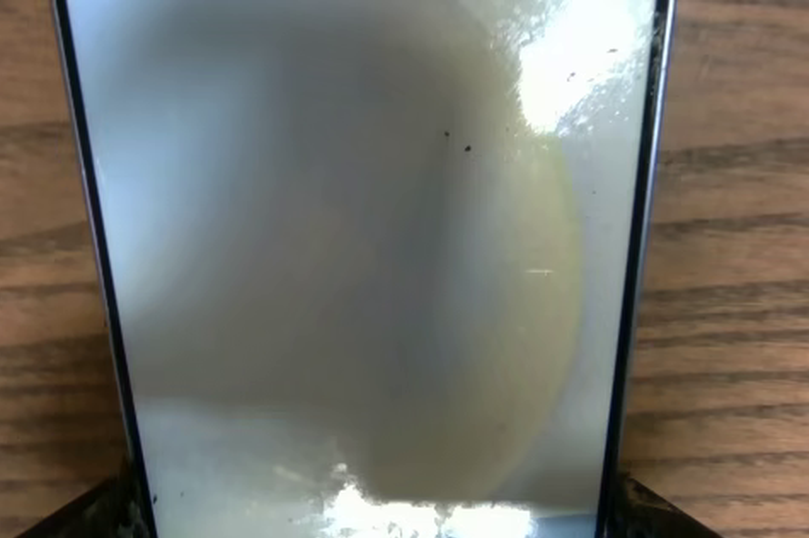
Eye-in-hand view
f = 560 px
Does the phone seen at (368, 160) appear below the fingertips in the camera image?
No.
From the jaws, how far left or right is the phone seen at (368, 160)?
0.1 cm to the left.
